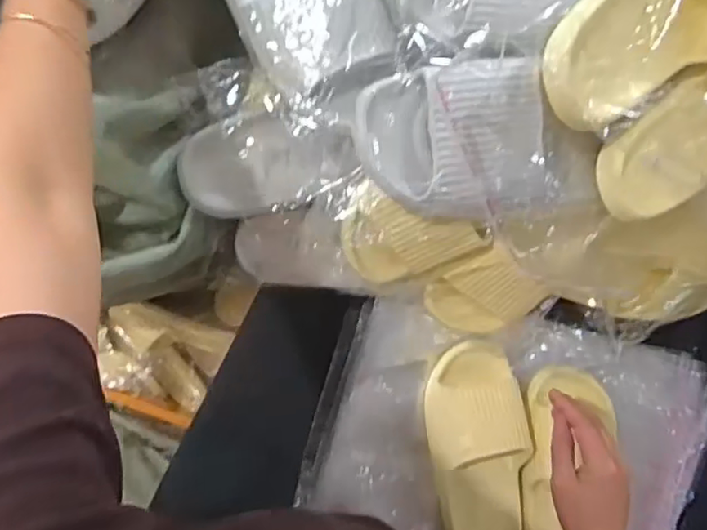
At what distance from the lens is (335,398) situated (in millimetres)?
671

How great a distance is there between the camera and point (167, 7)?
60.2cm

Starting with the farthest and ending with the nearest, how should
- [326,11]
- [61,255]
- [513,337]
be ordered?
[513,337] → [326,11] → [61,255]

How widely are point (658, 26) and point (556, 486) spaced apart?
14.54 inches

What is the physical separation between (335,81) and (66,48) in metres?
0.21

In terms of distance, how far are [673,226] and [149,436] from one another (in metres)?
1.00

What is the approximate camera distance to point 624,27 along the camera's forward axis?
16.40 inches

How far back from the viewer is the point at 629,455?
2.245ft

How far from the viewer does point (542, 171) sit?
45.9cm

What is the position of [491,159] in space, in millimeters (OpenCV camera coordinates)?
(104, -78, 444)

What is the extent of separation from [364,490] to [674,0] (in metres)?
0.53

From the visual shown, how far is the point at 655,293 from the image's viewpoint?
0.60 metres

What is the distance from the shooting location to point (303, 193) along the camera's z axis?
561 millimetres

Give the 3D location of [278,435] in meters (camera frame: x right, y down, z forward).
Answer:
(-0.083, 0.194, 0.669)

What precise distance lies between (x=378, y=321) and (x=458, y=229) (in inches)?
7.03

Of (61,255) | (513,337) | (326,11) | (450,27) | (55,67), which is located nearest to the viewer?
(61,255)

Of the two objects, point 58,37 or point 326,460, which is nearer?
point 58,37

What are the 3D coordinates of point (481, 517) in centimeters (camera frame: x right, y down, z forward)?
(14.2, 28.0, 64.1)

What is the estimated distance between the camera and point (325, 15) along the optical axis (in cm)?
51.2

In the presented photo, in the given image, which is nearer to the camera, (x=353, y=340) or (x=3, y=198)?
(x=3, y=198)

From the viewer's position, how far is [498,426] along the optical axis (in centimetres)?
60.9

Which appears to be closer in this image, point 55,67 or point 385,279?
point 55,67
